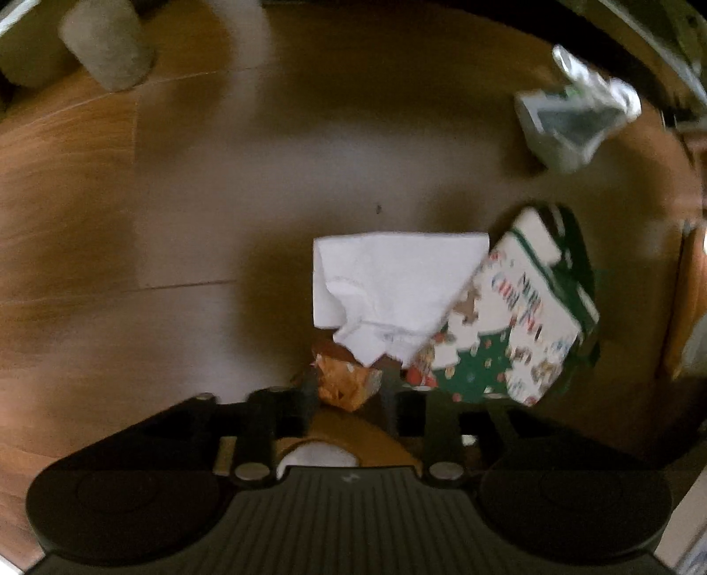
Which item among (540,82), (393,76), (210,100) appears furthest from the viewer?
(540,82)

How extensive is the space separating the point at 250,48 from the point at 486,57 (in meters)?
0.185

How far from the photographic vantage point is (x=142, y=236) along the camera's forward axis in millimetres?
176

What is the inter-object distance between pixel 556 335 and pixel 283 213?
0.224 m

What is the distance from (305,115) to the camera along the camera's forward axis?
0.613 feet

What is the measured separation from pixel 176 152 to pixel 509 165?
0.783 ft

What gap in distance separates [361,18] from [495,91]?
11.9 cm

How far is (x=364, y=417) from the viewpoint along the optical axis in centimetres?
23.0

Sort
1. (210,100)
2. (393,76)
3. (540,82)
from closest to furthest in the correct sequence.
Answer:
(210,100)
(393,76)
(540,82)

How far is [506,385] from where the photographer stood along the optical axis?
0.211 meters

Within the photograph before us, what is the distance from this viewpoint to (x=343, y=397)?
192mm

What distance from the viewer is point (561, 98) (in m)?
0.216

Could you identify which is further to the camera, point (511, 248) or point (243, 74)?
point (511, 248)

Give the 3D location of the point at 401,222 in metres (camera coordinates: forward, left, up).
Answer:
(0.212, -0.035, 0.045)

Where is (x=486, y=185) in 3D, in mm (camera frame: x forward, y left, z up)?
(220, -101, 78)

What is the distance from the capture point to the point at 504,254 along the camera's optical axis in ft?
0.718

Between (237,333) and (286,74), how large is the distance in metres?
0.171

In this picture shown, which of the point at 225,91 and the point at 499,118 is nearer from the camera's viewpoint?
the point at 225,91

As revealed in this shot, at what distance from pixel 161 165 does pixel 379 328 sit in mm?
177

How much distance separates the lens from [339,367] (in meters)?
0.191

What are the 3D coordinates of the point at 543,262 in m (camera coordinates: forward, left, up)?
(0.224, -0.150, 0.023)

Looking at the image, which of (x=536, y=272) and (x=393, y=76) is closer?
(x=393, y=76)

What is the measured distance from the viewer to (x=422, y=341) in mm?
227
